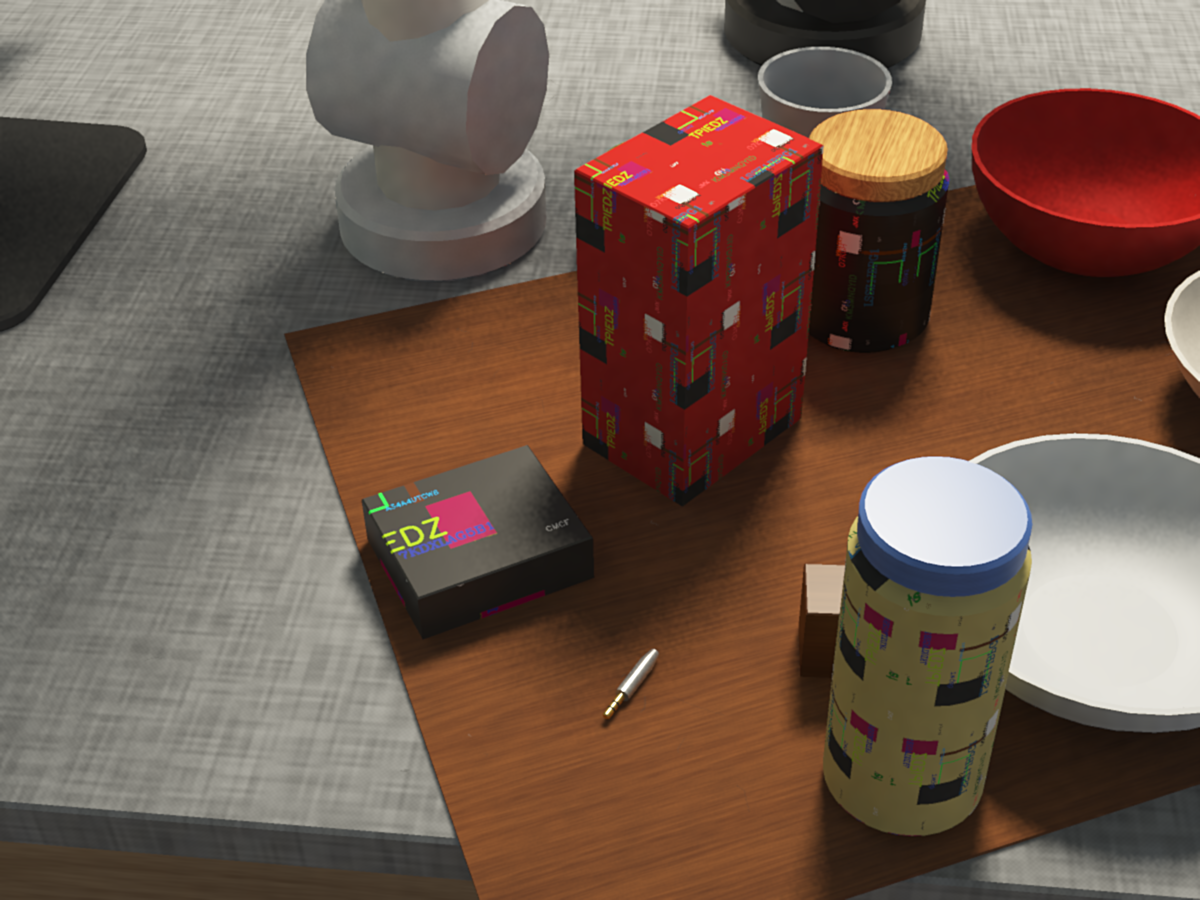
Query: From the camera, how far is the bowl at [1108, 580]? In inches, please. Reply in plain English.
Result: I'd estimate 30.0 in.
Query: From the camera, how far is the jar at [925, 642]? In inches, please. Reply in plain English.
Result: Depth: 23.0 in.
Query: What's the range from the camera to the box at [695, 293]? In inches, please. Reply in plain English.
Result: Estimated at 28.8 in.
